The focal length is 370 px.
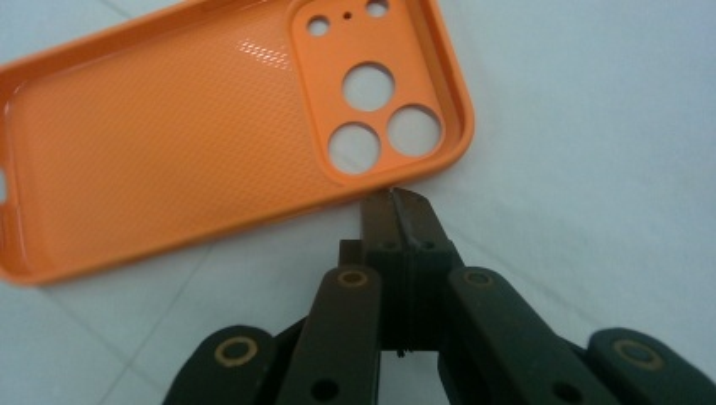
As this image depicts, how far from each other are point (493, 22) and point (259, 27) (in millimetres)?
80

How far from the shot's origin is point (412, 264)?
76 millimetres

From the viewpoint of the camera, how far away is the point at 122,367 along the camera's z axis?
11.7cm

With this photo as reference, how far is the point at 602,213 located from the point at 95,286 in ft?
0.53

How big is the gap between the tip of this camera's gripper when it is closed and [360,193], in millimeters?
13

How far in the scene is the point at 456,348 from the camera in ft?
0.23

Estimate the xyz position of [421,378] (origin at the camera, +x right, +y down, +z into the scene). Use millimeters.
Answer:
(18, 51, 104)

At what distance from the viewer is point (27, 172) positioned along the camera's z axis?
0.13m

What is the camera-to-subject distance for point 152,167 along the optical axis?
12.5 centimetres

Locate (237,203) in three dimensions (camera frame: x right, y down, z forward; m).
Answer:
(-0.039, 0.000, 0.120)

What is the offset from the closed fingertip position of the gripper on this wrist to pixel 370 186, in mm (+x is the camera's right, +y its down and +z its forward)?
(-5, -11, 2)

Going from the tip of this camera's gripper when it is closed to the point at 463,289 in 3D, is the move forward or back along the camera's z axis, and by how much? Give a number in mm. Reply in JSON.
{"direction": "back", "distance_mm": 44}

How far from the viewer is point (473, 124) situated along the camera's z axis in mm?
113

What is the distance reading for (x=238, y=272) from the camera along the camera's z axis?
11.7cm

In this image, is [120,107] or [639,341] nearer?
[639,341]

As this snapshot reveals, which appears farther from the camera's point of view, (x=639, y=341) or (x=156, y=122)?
(x=156, y=122)

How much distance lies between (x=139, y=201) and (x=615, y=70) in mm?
161

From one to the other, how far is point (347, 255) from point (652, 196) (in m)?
0.09

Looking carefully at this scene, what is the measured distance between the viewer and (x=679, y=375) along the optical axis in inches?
2.00

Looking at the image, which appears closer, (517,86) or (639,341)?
(639,341)

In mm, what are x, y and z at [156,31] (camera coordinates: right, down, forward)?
(-72, -61, 130)

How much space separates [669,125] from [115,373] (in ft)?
0.62

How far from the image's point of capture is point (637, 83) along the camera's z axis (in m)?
0.11

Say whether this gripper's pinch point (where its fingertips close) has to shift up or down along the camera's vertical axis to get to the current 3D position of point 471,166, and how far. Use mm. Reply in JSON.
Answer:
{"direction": "up", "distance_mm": 18}

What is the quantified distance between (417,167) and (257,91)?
0.06 meters
